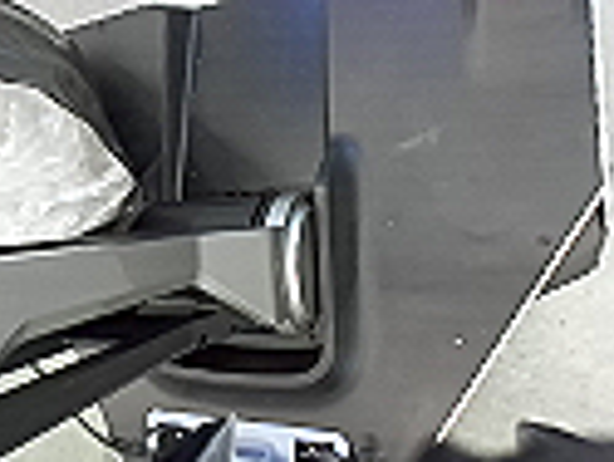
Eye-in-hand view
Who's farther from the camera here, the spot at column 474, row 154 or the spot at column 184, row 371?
The spot at column 184, row 371
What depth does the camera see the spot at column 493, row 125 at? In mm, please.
About 367 millimetres
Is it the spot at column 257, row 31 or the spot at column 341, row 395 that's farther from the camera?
The spot at column 257, row 31
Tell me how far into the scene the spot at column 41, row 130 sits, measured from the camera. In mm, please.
About 310 millimetres
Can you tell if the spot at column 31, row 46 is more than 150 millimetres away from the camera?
Yes
